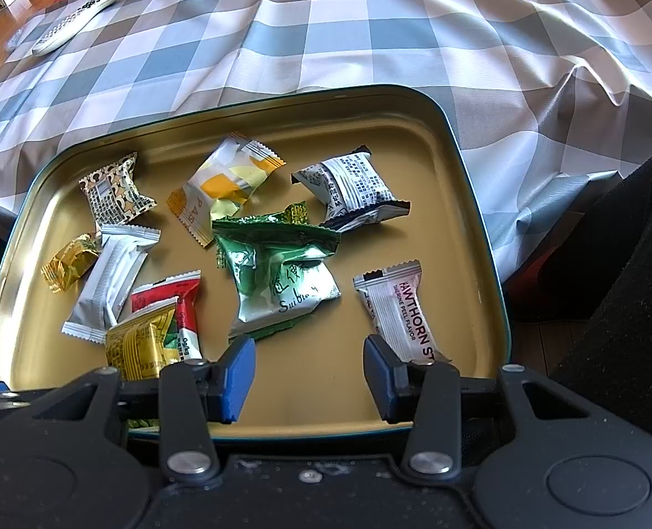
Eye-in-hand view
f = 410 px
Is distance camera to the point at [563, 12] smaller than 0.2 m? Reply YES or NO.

NO

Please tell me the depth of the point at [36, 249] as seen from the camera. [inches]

about 10.0 in

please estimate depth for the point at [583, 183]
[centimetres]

about 25.0 cm

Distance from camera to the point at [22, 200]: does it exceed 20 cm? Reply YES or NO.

YES

